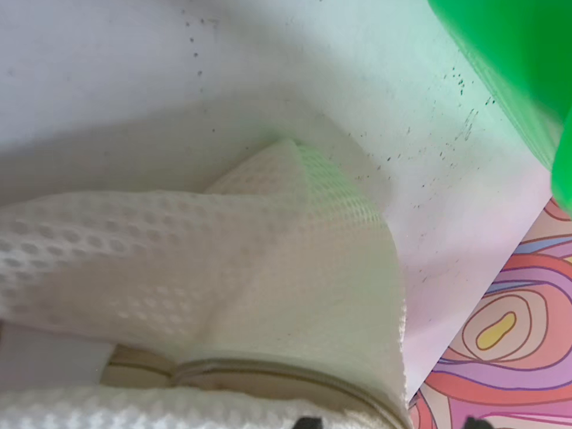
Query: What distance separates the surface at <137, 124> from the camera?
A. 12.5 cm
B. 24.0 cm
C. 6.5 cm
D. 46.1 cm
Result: A
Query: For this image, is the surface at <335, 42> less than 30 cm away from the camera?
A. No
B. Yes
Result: B
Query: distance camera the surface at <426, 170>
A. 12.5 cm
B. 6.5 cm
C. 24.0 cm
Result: C
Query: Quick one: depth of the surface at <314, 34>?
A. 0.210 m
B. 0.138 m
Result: B
